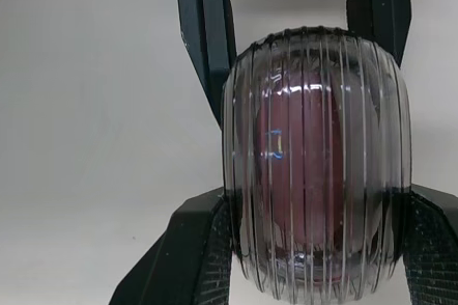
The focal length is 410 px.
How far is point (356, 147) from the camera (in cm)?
8.1
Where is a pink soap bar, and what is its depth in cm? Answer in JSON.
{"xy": [299, 168], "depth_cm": 8.1}
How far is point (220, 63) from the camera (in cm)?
11.1
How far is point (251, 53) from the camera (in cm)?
9.4
